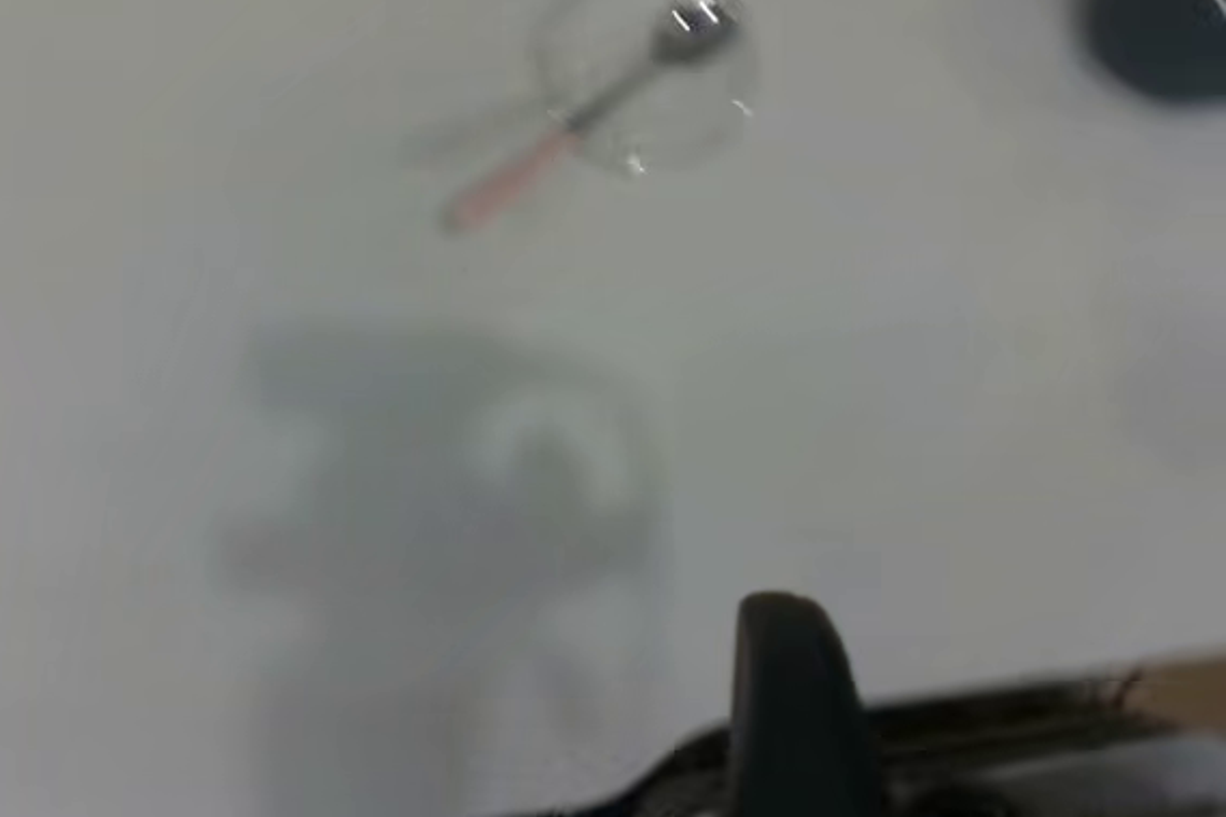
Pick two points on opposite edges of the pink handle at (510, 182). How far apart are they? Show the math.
Real size ≈ 6.2 cm
Edges: (449, 223), (577, 138)
Size in pixels = √((577 - 449)² + (223 - 138)²) = 154 px
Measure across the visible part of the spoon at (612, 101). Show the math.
Real size ≈ 13.6 cm
Edges: (475, 228), (722, 2)
Size in pixels = √((722 - 475)² + (228 - 2)²) = 335 px
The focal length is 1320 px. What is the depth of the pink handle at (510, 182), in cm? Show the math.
Distance from the camera = focal length · real size / size in pixels = 1320 · 6.2 / 154 = 53.1 cm
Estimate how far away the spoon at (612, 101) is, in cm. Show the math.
Distance from the camera = focal length · real size / size in pixels = 1320 · 13.6 / 335 = 53.6 cm
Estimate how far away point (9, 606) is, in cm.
52.5
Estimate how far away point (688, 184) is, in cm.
54.0
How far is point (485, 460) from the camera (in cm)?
53.6
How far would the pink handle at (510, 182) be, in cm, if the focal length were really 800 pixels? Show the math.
Distance from the camera = focal length · real size / size in pixels = 800 · 6.2 / 154 = 32.2 cm
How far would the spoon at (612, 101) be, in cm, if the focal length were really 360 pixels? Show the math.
Distance from the camera = focal length · real size / size in pixels = 360 · 13.6 / 335 = 14.6 cm
